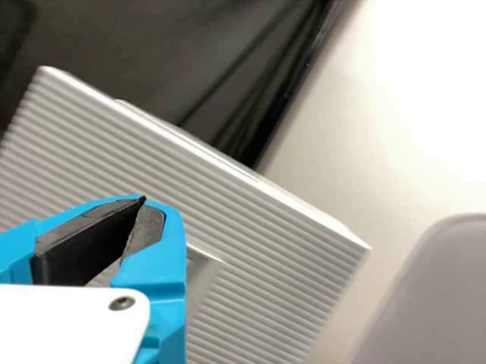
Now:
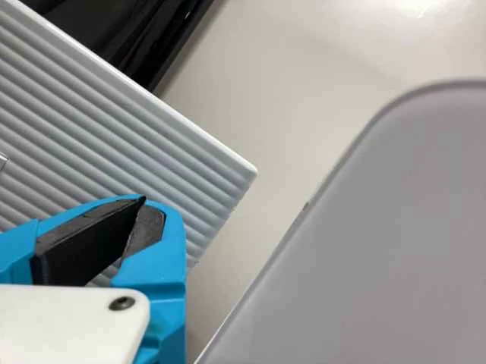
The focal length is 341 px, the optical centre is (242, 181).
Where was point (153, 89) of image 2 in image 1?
[256, 167]
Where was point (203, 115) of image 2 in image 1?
[301, 186]
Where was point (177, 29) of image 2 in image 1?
[273, 116]
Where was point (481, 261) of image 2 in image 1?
out of view
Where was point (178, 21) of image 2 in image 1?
[274, 109]
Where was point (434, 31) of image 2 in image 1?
out of view
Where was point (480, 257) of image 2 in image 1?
out of view
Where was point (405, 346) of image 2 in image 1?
out of view
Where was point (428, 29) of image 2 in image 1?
out of view
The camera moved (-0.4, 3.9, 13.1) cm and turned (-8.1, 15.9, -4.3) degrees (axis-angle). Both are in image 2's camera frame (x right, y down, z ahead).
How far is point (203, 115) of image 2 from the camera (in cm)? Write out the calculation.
In image 1: (301, 186)
Lens distortion: small
Without the rotation = (301, 186) rotated by (8.1, -15.9, 4.3) degrees = (207, 138)
Parallax in y = 138 − 115 = 23 px
Pixels from centre = 138 − 181 = -43 px
Depth = (focal length × move down − pixels from centre × move ahead) / parallax = (341 × 3.9 − (-43) × 13.1) / 23 = (1329.9 − (-563.3)) / 23 = 1893.2 / 23 = 82.3 cm
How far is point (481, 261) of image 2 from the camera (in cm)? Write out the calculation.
In image 1: out of view, so can't triangulate
Depth ≈ 12.4 cm
